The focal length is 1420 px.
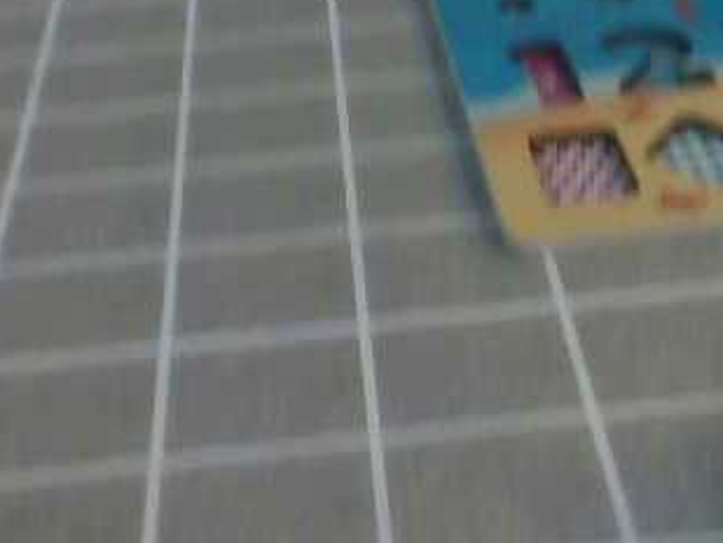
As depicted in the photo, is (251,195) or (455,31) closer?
(251,195)

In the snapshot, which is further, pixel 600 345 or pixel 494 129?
pixel 494 129

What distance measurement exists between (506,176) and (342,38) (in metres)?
0.103

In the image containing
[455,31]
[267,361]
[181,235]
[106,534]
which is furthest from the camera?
[455,31]

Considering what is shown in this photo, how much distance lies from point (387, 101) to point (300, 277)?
0.273 ft

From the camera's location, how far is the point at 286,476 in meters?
0.301

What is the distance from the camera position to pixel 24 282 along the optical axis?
0.363 metres

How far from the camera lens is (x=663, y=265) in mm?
343

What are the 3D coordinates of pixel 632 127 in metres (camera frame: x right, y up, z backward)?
(0.074, 0.039, -0.383)

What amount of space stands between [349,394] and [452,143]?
0.334ft

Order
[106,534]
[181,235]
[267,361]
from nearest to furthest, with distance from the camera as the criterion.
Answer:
[106,534] → [267,361] → [181,235]

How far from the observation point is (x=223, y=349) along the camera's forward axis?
335 mm

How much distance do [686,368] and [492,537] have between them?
64mm

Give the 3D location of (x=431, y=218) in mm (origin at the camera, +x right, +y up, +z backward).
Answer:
(18, 14, -367)

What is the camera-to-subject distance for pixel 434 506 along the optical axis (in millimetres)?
290

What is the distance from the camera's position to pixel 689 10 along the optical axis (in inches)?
17.02

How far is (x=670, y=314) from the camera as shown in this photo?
329 millimetres

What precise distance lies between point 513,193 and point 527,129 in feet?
0.100

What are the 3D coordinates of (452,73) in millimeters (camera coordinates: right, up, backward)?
(27, 59, -424)

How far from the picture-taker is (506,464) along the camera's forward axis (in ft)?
0.975

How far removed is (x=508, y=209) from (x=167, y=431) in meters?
0.104

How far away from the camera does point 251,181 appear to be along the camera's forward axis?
0.389 meters

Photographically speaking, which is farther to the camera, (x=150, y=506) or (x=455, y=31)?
(x=455, y=31)
